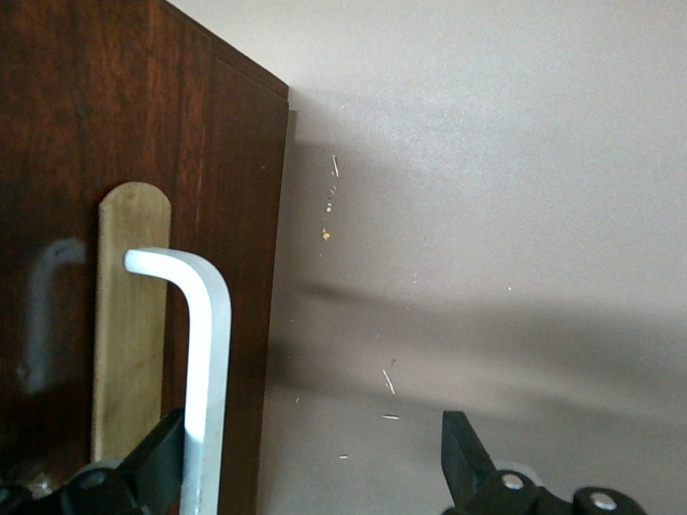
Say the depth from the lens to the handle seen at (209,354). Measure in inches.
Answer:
5 in
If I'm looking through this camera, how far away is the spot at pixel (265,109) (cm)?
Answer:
24 cm
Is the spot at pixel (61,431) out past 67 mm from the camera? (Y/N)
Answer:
Y
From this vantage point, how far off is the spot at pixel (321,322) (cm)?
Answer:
28 cm
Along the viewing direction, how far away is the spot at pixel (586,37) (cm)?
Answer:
21 cm
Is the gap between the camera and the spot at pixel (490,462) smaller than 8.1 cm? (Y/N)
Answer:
N
